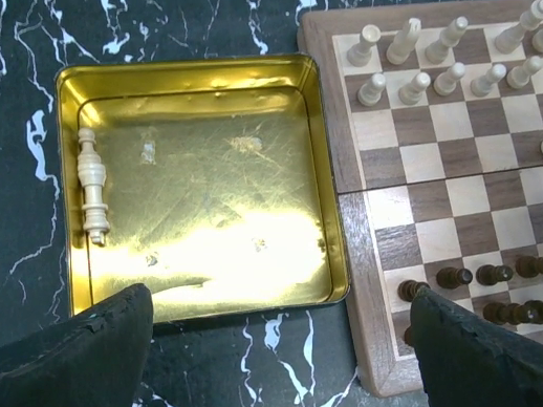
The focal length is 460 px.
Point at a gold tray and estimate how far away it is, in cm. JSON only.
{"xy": [211, 128], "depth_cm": 33.8}
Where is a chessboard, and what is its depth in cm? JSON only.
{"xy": [457, 198], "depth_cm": 33.3}
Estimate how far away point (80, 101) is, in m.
0.311
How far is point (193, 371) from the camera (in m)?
0.316
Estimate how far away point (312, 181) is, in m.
0.342
